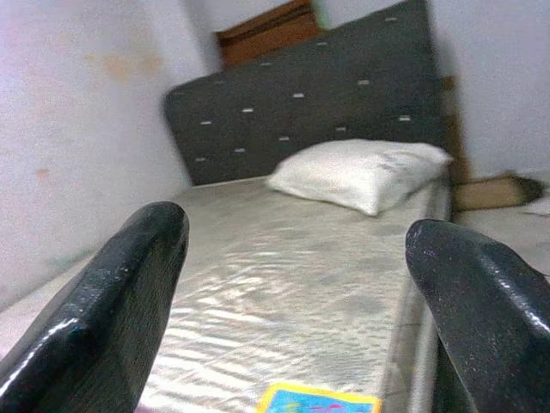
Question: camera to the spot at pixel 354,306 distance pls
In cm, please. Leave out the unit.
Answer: 66.9

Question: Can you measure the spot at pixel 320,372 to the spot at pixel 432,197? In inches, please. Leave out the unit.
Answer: 26.0

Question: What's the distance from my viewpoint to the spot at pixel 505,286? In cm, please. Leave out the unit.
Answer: 6.3

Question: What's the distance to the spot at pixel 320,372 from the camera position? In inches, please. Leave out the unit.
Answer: 21.7

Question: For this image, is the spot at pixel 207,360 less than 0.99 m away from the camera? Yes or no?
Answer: yes

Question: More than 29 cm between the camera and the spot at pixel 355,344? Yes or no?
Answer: yes

